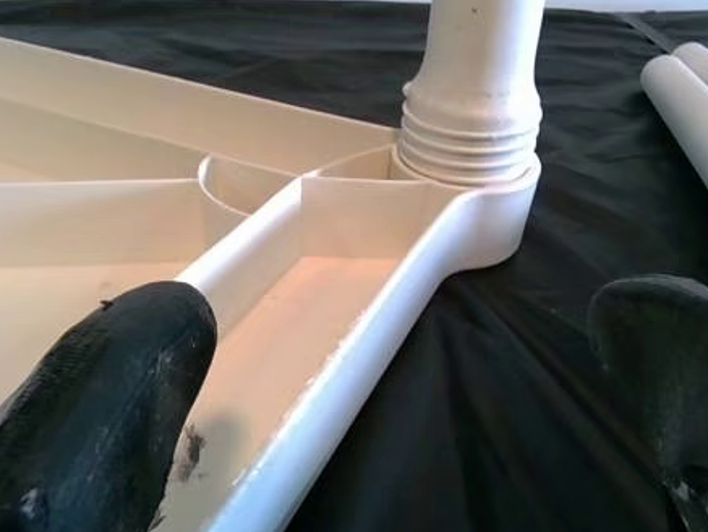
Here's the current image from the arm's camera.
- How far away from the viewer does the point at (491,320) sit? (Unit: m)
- 0.218 m.
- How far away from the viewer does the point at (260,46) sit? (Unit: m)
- 0.492 m.
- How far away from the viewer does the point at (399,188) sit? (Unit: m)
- 0.221 m.
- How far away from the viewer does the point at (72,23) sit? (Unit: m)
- 0.524 m.
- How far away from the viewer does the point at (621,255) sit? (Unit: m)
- 0.252 m.
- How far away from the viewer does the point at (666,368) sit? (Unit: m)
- 0.084 m.
